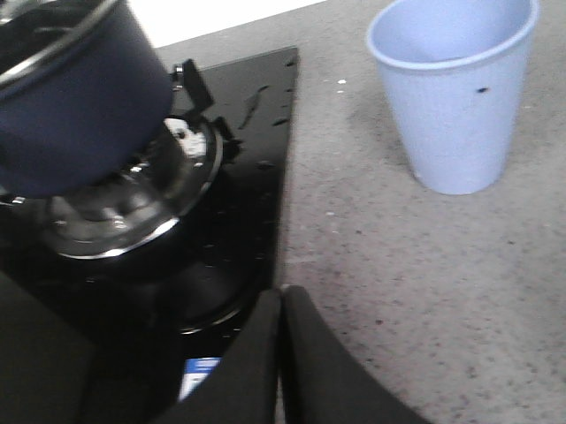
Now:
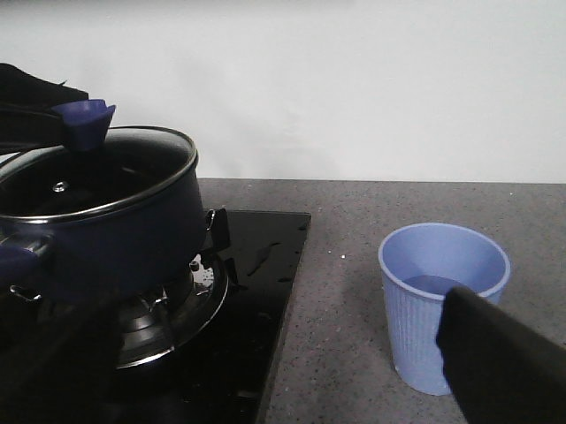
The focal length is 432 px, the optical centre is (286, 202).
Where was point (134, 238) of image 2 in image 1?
[80, 104]
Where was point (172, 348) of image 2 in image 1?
[175, 218]
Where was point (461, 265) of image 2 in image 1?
[477, 32]
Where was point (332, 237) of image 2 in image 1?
[326, 64]
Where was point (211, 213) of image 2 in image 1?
[176, 67]
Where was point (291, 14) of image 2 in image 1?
out of view
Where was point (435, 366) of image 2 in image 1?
[460, 158]
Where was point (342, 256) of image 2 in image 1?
[341, 81]
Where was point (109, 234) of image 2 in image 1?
[47, 105]
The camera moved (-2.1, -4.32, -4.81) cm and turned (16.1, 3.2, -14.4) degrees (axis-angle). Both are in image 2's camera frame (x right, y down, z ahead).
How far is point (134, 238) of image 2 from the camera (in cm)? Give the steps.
In image 1: (80, 104)
Lens distortion: small
Without the rotation = (80, 104) rotated by (-16.1, -3.2, 14.4) degrees = (74, 175)
Disparity in y = 175 − 238 = -63 px
Pixels from centre = 175 − 202 = -27 px
Depth = (focal length × move down − pixels from centre × move ahead) ÷ disparity = (432 × (-4.32) − (-27) × (-4.81)) ÷ (-63) = (-1866.24 − 129.87) ÷ (-63) = -1996.11 ÷ (-63) = 31.7 cm
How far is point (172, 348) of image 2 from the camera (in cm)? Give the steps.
In image 1: (175, 218)
Lens distortion: small
Without the rotation = (175, 218) rotated by (-16.1, -3.2, 14.4) degrees = (127, 310)
Disparity in x = 127 − 172 = -45 px
Pixels from centre = 127 − 286 = -159 px
Depth = (focal length × move right − pixels from centre × move ahead) ÷ disparity = (432 × (-2.1) − (-159) × (-4.81)) ÷ (-45) = (-907.2 − 764.79) ÷ (-45) = -1671.99 ÷ (-45) = 37.2 cm
